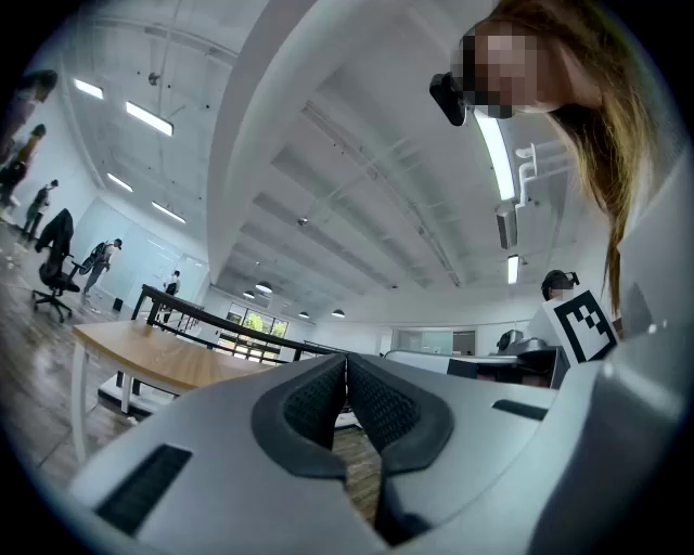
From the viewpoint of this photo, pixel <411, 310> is 589.1 cm away.
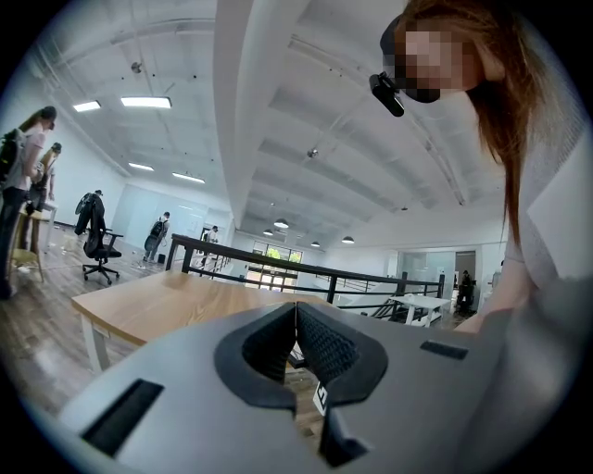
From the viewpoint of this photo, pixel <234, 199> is 334.6 cm away.
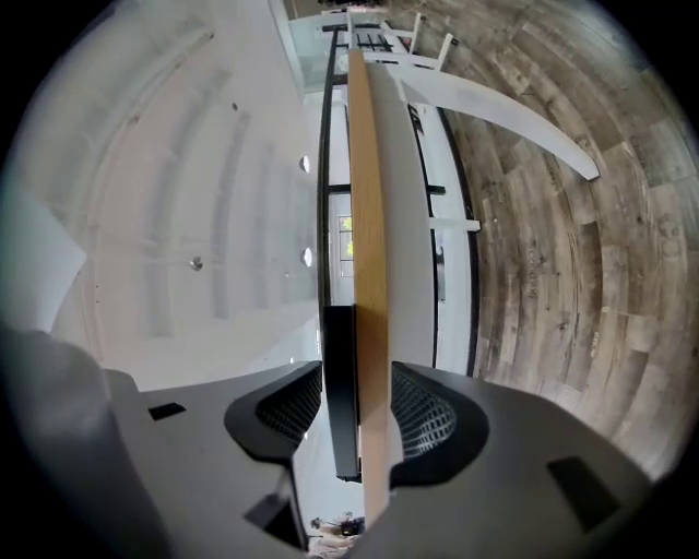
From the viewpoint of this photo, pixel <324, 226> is 105.3 cm away.
